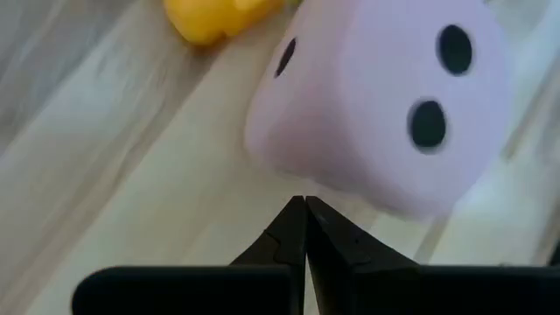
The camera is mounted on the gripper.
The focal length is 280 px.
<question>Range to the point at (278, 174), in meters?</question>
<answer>0.155 meters</answer>
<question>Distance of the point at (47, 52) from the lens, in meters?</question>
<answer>0.117 meters</answer>
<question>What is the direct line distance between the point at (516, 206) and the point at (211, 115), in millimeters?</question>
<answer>251 millimeters</answer>
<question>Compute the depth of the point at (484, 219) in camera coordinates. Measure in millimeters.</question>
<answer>217 millimeters</answer>
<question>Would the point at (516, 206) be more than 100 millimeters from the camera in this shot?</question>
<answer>yes</answer>
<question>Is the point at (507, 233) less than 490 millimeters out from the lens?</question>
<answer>yes</answer>
